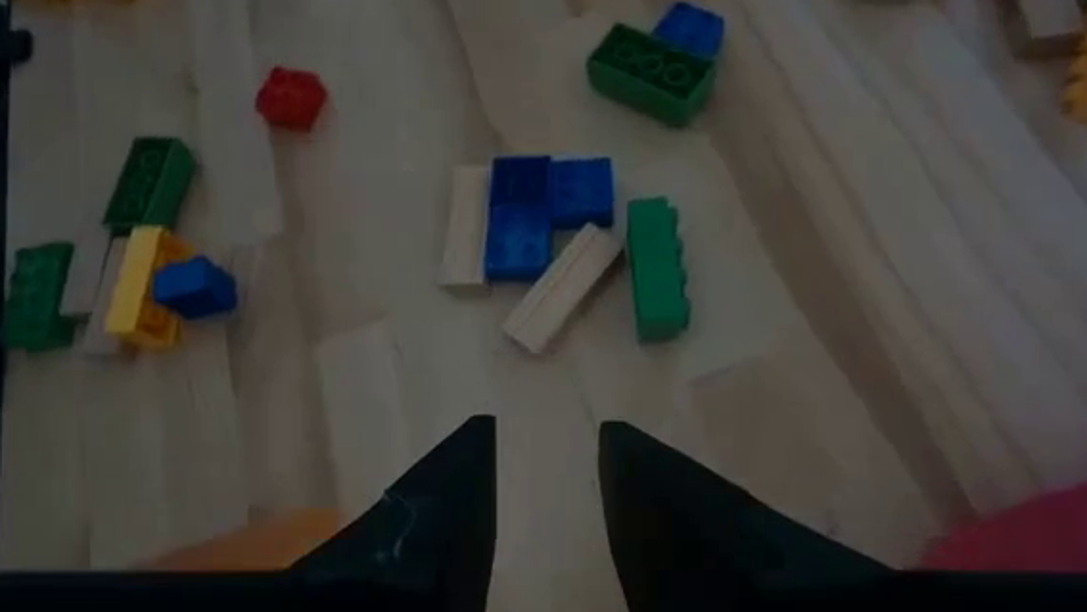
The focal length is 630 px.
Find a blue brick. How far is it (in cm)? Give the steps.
Location: (691, 25)
Opposite edges: (664, 17), (721, 42)
Size in the image = √((721 − 664)² + (42 − 17)²) = 62 px
Actual size ≈ 3.5 cm
Depth = focal length × actual size / size in the image = 630 × 3.5 / 62 = 35.6 cm
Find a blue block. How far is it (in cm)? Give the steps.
Location: (192, 284)
Opposite edges: (187, 261), (201, 317)
Size in the image = √((201 − 187)² + (317 − 261)²) = 58 px
Actual size ≈ 3.4 cm
Depth = focal length × actual size / size in the image = 630 × 3.4 / 58 = 36.9 cm
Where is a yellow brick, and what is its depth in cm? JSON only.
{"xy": [140, 321], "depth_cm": 33.9}
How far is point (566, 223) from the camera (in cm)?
33.0
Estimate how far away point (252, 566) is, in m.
0.248
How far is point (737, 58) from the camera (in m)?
0.360
